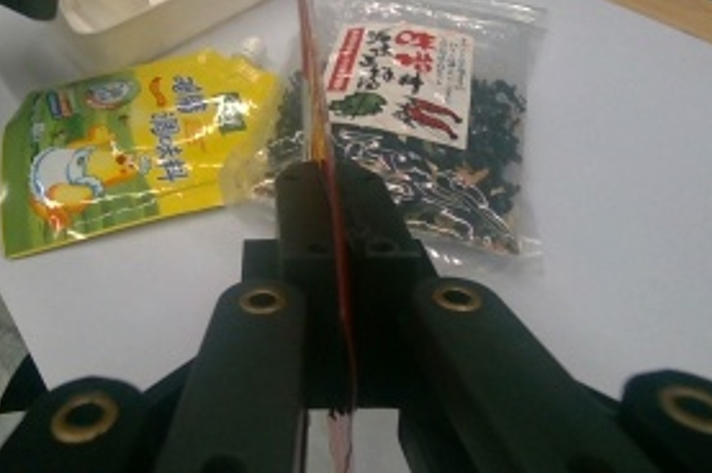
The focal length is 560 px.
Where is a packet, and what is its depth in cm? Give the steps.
Pixel: (119, 142)
Endpoints: (2, 179), (274, 113)
Size in pixels = √((274 − 2)² + (179 − 113)²) = 280 px
Actual size ≈ 18.4 cm
Depth = focal length × actual size / size in pixels = 560 × 18.4 / 280 = 36.8 cm
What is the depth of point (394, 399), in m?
0.08
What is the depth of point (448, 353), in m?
0.06
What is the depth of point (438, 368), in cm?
6.2
